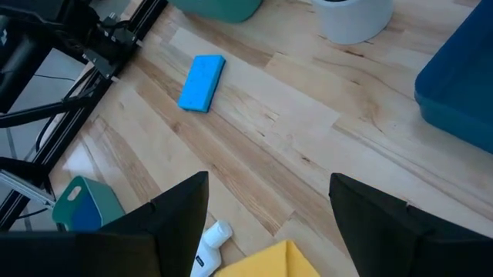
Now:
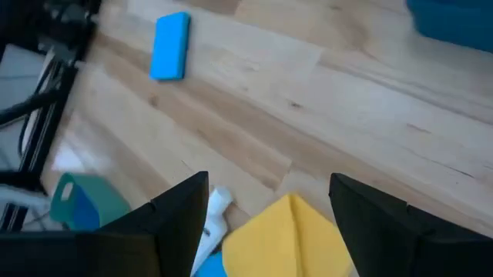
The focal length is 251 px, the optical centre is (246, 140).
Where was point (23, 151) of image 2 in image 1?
[41, 145]
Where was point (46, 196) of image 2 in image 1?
[50, 194]
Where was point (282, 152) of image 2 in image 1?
[286, 200]
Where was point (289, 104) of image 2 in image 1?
[299, 156]
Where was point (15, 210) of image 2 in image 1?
[18, 198]
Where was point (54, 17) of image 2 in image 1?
[106, 35]
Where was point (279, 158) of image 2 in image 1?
[282, 205]
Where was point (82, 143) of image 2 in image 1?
[99, 150]
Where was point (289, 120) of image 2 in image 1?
[297, 171]
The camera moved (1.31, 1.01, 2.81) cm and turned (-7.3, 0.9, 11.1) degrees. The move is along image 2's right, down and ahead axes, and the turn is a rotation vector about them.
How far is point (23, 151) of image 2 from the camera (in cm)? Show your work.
Same point in image 1: (41, 145)
Lens distortion: small
With the camera's turn undone = (41, 145) rotated by (7.3, -0.9, -11.1) degrees = (37, 153)
Disparity in x = 37 - 23 = 14 px
Pixels from centre = 37 - 246 = -209 px
Depth = (focal length · move right - pixels from centre · move ahead) / disparity = (251 · 1.31 - (-209) · 2.81) / 14 = (328.81 - (-587.29)) / 14 = 916.1 / 14 = 65.4 cm
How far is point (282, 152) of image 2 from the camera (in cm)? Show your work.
Same point in image 1: (286, 200)
Lens distortion: small
With the camera's turn undone = (286, 200) rotated by (7.3, -0.9, -11.1) degrees = (289, 159)
Disparity in x = 289 - 282 = 7 px, too small to triangulate
Depth by eye ≈ 30.2 cm
